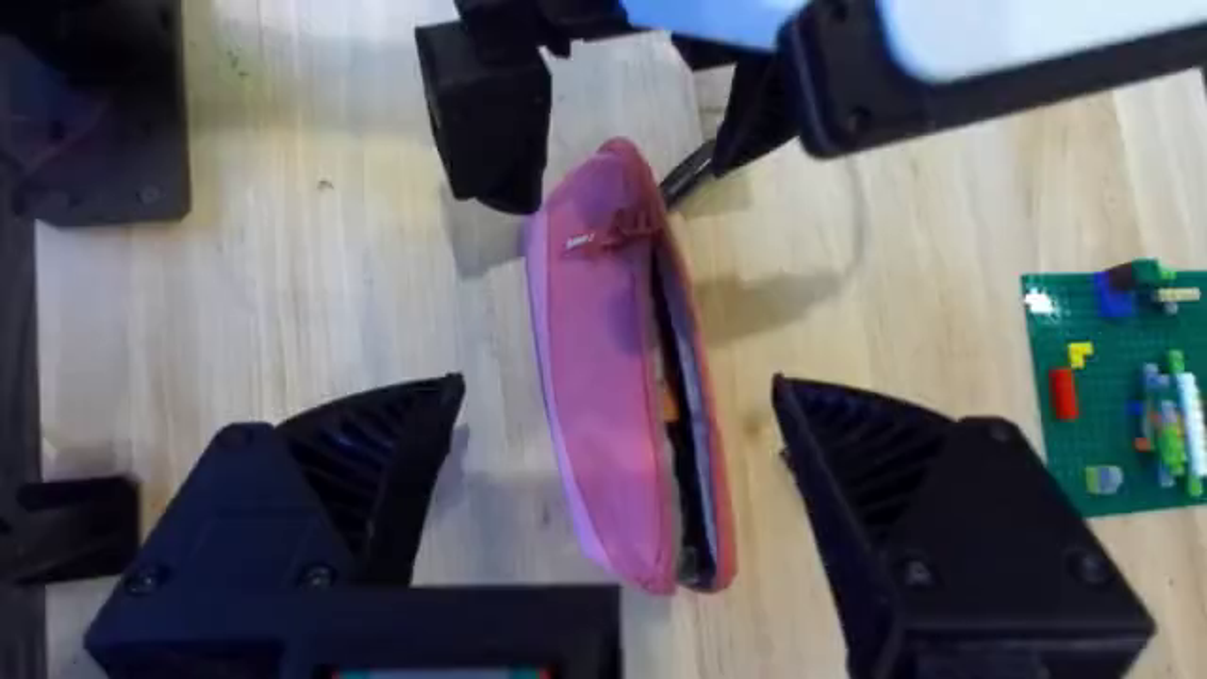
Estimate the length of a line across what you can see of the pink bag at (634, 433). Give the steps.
Actual size: about 21.3 cm
Opposite edges: (586, 162), (663, 593)
Size in pixels = sqrt((663 - 586)^2 + (593 - 162)^2) = 438 px
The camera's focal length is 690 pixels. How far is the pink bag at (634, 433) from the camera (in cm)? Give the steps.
Distance = focal length * actual size / size in pixels = 690 * 21.3 / 438 = 33.6 cm
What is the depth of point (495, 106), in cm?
24.3
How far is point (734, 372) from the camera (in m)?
0.413
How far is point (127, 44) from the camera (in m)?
0.343
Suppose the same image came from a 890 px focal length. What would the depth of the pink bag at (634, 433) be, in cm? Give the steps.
Distance = focal length * actual size / size in pixels = 890 * 21.3 / 438 = 43.3 cm
